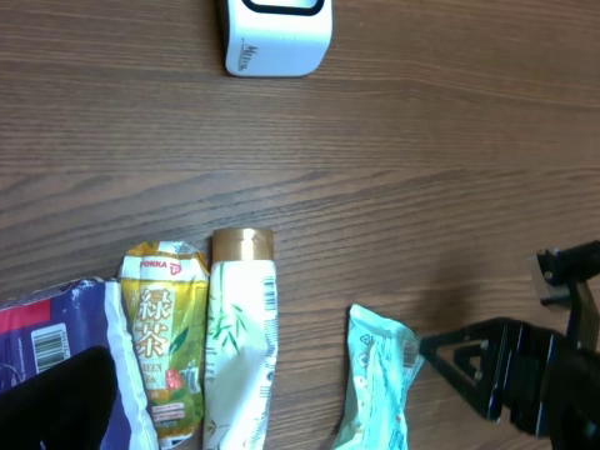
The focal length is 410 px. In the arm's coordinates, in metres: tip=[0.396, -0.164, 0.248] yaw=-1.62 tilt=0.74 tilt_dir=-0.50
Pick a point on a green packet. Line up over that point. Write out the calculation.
Green packet: pixel (383, 343)
Where the gripper would land: (204, 323)
Gap right in the picture ≈ 0.151 m
Gap up in the picture ≈ -0.017 m
Picture right, in the arm's axes = (cos(yaw), sin(yaw)) = (cos(-1.62), sin(-1.62)) = (-0.049, -0.999)
Picture up, in the arm's axes = (-sin(yaw), cos(yaw)) = (0.999, -0.049)
Move = gap right × picture right + gap up × picture up = 0.151 × (-0.049, -0.999) + (-0.017) × (0.999, -0.049) = (-0.024, -0.150) m
Goal = tip + move = (0.396, -0.164) + (-0.024, -0.150) = (0.372, -0.314) m
Length of the move = √((-0.024)² + (-0.150)²) = 0.152 m
Lined up already (within 0.02 m)? 0.152 ≥ 0.02, so no
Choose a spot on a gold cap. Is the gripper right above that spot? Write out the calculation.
Gold cap: pixel (240, 244)
Where the gripper would land: (204, 323)
Gap right in the picture ≈ 0.019 m
Gap up in the picture ≈ 0.059 m
Picture right, in the arm's axes = (cos(yaw), sin(yaw)) = (cos(-1.62), sin(-1.62)) = (-0.049, -0.999)
Picture up, in the arm's axes = (-sin(yaw), cos(yaw)) = (0.999, -0.049)
Move = gap right × picture right + gap up × picture up = 0.019 × (-0.049, -0.999) + 0.059 × (0.999, -0.049) = (0.058, -0.022) m
Goal = tip + move = (0.396, -0.164) + (0.058, -0.022) = (0.454, -0.186) m
Length of the move = √(0.058² + (-0.022)²) = 0.062 m
Lined up (within 0.02 m)? 0.062 ≥ 0.02, so no
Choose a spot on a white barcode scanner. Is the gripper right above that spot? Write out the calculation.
White barcode scanner: pixel (276, 31)
Where the gripper would land: (204, 323)
Gap right in the picture ≈ 0.036 m
Gap up in the picture ≈ 0.232 m
Picture right, in the arm's axes = (cos(yaw), sin(yaw)) = (cos(-1.62), sin(-1.62)) = (-0.049, -0.999)
Picture up, in the arm's axes = (-sin(yaw), cos(yaw)) = (0.999, -0.049)
Move = gap right × picture right + gap up × picture up = 0.036 × (-0.049, -0.999) + 0.232 × (0.999, -0.049) = (0.230, -0.047) m
Goal = tip + move = (0.396, -0.164) + (0.230, -0.047) = (0.626, -0.211) m
Length of the move = √(0.230² + (-0.047)²) = 0.235 m
Lined up (within 0.02 m)? 0.235 ≥ 0.02, so no
